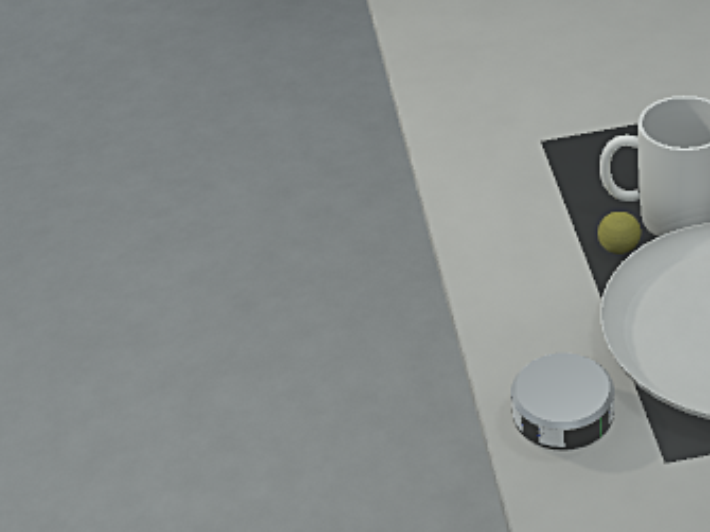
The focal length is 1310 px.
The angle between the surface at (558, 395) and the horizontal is 0 deg.
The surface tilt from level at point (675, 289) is 0 deg.
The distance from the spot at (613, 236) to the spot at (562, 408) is 21.9 centimeters.
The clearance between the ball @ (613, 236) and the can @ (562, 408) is 15.1 centimeters.
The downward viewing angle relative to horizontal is 41 deg.
